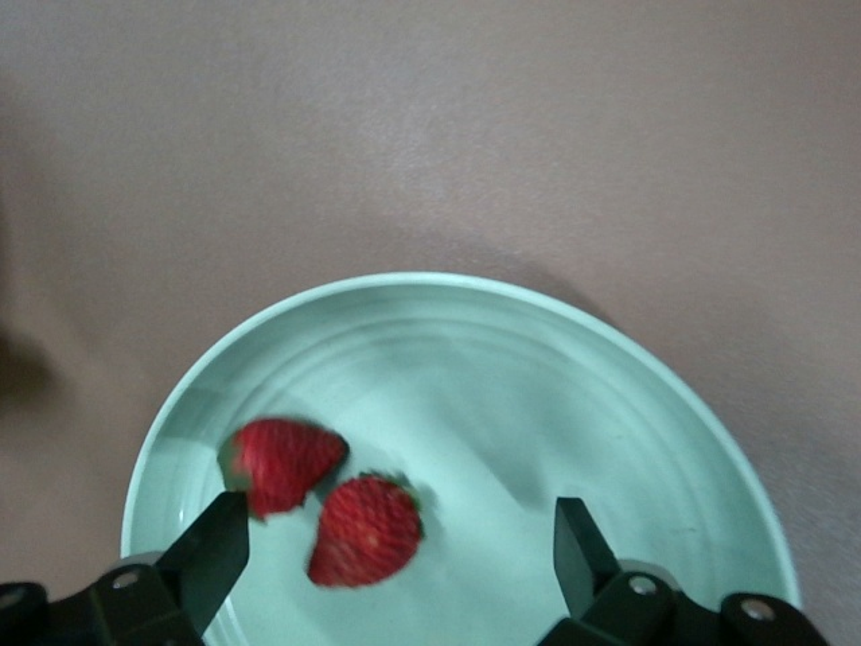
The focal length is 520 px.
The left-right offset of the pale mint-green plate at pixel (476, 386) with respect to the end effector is 2.4 cm to the right.
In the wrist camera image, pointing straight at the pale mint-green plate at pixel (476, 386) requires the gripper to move up.
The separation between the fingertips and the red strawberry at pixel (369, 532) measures 1.6 cm.
